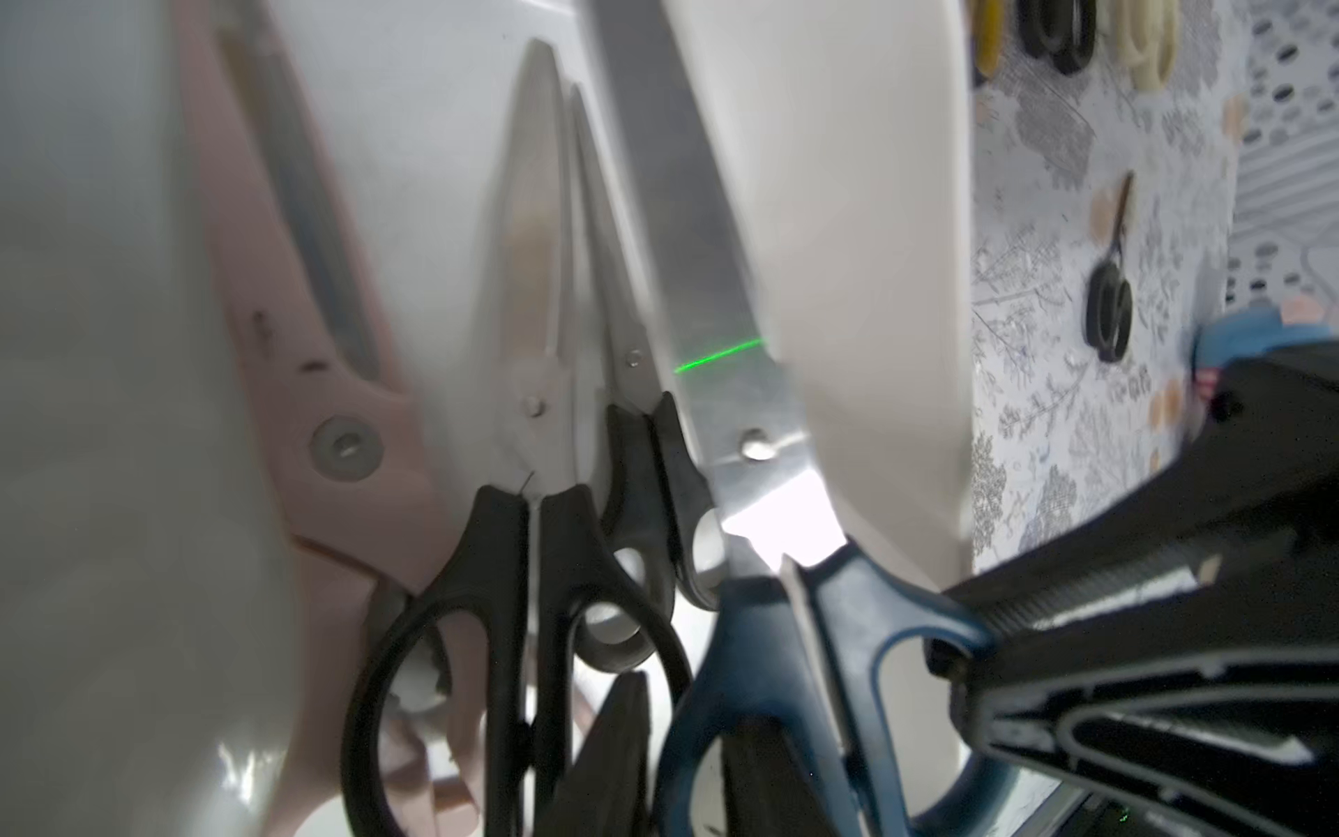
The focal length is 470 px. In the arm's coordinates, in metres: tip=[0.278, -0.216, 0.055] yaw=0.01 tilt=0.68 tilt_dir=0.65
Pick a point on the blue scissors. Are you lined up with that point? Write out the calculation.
Blue scissors: at (761, 653)
Where the gripper would land if lowered straight down: (596, 606)
Offset right in the image: about -0.003 m
Offset up in the image: about 0.021 m, after correcting for the viewing angle (in raw pixels, the point is below the landing spot)
Image right, in the arm's axes = (cos(yaw), sin(yaw)) = (cos(0.01), sin(0.01)) = (1.000, 0.010)
Image up, in the arm's axes = (-sin(yaw), cos(yaw)) = (-0.010, 1.000)
Move = offset right * image right + offset up * image up = -0.003 * (1.000, 0.010) + 0.021 * (-0.010, 1.000) = (-0.003, 0.021) m
Target = tip + move = (0.278, -0.216) + (-0.003, 0.021) = (0.275, -0.195) m
Distance to move = sqrt((-0.003)^2 + 0.021^2) = 0.021 m
Lined up (within 0.02 m)? 0.021 >= 0.02, so no
